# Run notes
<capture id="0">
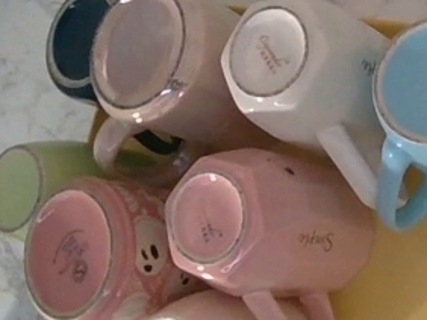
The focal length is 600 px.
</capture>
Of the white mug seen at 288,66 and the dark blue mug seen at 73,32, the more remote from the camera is the dark blue mug.
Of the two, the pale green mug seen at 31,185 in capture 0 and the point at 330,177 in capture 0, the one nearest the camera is the point at 330,177 in capture 0.
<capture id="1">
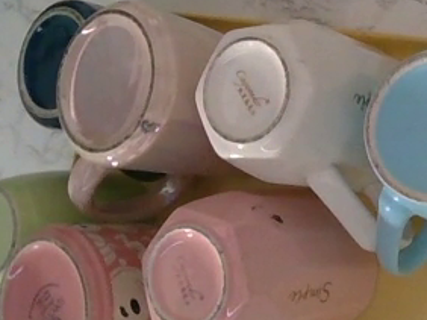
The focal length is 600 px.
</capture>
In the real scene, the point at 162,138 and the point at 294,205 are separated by 7.1 cm, point to point.
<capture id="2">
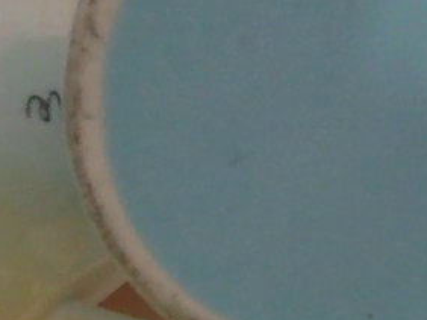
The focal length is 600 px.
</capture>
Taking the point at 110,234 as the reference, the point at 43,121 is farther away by 2.7 cm.
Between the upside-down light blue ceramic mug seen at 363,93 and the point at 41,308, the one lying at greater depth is the point at 41,308.
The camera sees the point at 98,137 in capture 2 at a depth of 6.4 cm.
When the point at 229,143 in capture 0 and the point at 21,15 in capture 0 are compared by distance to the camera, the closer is the point at 229,143 in capture 0.
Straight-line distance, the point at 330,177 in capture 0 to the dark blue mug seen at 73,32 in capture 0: 21.2 cm.
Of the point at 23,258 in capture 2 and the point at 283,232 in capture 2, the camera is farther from the point at 23,258 in capture 2.
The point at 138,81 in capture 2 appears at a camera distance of 6.2 cm.
